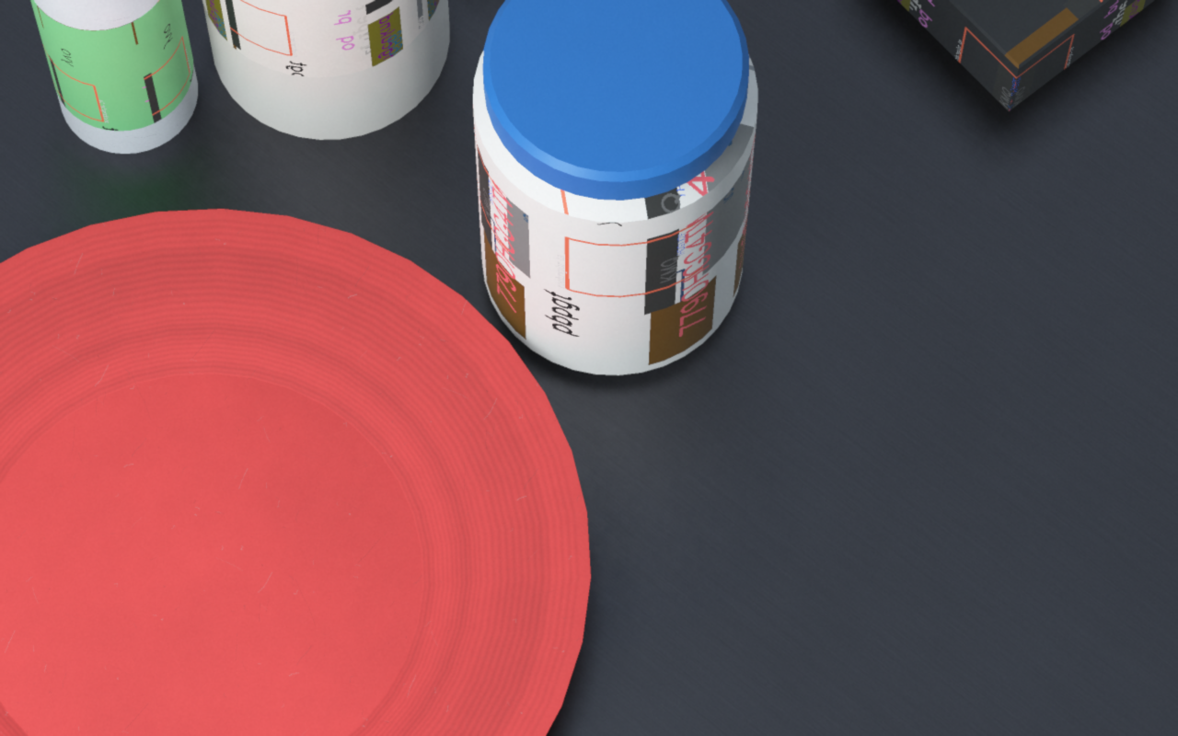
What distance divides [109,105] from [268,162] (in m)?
0.056

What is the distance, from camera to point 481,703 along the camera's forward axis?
1.013 m

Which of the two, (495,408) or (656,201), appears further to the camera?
(495,408)

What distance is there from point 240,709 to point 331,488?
2.91 inches

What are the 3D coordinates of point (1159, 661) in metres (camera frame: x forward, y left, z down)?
(1.032, -0.167, 0.086)

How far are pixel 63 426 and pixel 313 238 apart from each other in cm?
9.4

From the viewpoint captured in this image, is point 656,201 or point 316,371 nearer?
point 656,201

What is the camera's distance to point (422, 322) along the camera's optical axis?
41.78 inches

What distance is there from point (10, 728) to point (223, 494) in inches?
3.70

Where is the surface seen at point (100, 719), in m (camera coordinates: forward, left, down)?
(1.020, 0.142, 0.102)

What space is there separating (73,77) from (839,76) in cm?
24.1

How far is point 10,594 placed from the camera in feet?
3.398

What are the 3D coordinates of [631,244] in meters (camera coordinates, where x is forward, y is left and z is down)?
(0.984, -0.012, -0.035)

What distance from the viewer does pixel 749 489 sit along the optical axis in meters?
1.054

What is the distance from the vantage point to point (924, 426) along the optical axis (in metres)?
1.063

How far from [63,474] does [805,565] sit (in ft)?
0.732

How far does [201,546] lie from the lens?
1.042 meters

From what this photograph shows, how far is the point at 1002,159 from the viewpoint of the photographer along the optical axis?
3.612 feet

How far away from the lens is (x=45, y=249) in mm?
1069

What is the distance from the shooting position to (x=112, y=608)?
1034mm
